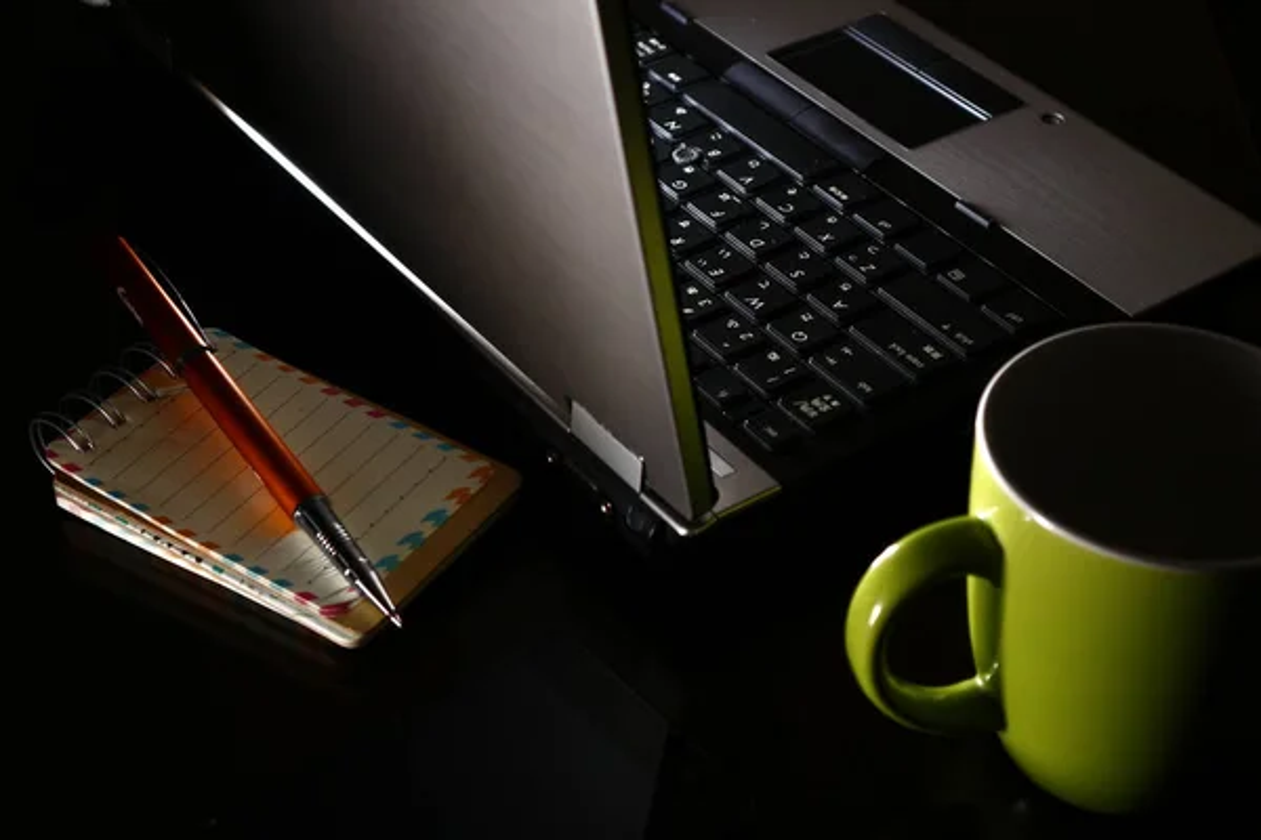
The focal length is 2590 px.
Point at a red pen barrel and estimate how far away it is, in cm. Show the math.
Location: (249, 431)
Edges: (190, 358), (303, 500)
Size in the image = √((303 − 190)² + (500 − 358)²) = 181 px
Real size ≈ 5.0 cm
Depth = focal length × real size ÷ size in the image = 2590 × 5.0 ÷ 181 = 71.5 cm
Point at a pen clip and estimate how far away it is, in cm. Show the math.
Location: (173, 297)
Edges: (129, 240), (215, 351)
Size in the image = √((215 − 129)² + (351 − 240)²) = 140 px
Real size ≈ 4.0 cm
Depth = focal length × real size ÷ size in the image = 2590 × 4.0 ÷ 140 = 74.0 cm
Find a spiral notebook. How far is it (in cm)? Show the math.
Location: (234, 515)
Edges: (32, 435), (482, 528)
Size in the image = √((482 − 32)² + (528 − 435)²) = 460 px
Real size ≈ 12.6 cm
Depth = focal length × real size ÷ size in the image = 2590 × 12.6 ÷ 460 = 70.9 cm
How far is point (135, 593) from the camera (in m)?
0.693
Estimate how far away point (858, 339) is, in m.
0.709
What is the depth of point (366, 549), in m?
0.690
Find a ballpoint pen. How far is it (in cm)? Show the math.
Location: (238, 418)
Edges: (112, 246), (398, 624)
Size in the image = √((398 − 112)² + (624 − 246)²) = 474 px
Real size ≈ 13.1 cm
Depth = focal length × real size ÷ size in the image = 2590 × 13.1 ÷ 474 = 71.6 cm
